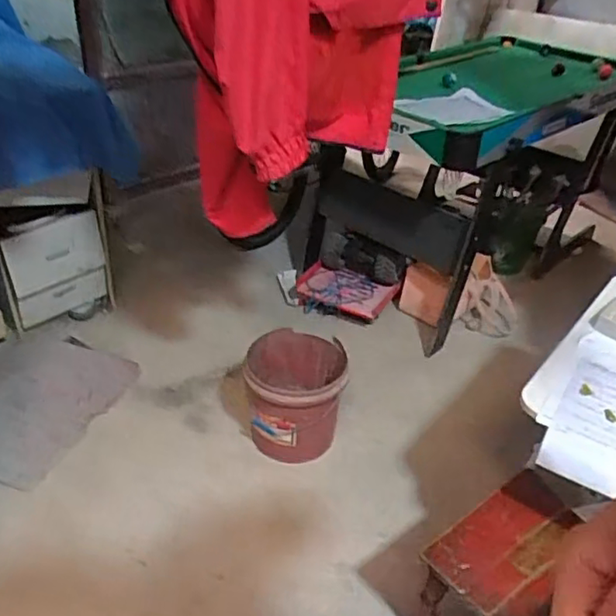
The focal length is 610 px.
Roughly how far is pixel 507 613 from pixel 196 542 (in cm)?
70.4

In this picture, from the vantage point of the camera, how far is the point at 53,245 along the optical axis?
179.9 centimetres

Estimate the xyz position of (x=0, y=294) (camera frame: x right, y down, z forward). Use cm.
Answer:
(-90.5, -4.0, 178.1)

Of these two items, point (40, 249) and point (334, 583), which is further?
point (40, 249)

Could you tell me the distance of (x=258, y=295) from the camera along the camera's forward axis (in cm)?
231.3

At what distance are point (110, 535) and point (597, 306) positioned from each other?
121.5cm

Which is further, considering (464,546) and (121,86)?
(121,86)

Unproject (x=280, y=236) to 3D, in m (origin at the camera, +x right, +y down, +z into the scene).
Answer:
(-0.115, -0.299, 2.520)

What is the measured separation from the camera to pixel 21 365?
186.7 cm

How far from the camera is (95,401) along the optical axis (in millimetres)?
1734

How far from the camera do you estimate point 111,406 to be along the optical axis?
5.625 ft

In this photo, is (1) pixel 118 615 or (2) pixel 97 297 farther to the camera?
(2) pixel 97 297

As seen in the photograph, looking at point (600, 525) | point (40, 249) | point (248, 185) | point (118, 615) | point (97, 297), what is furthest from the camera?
point (97, 297)

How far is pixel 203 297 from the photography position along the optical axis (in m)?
2.332

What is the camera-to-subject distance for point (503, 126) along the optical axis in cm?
176.7

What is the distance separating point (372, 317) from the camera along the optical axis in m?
2.209

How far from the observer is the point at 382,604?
4.333 ft

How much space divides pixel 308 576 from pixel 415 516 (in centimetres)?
32.2

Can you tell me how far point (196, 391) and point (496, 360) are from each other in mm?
967

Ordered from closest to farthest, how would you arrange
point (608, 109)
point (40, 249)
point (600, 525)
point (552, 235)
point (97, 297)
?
point (600, 525)
point (40, 249)
point (97, 297)
point (608, 109)
point (552, 235)

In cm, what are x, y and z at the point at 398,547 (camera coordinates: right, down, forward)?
(20.9, 55.3, 139.9)

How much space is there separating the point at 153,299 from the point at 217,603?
1.254 metres

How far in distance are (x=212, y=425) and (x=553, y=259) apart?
5.928 ft
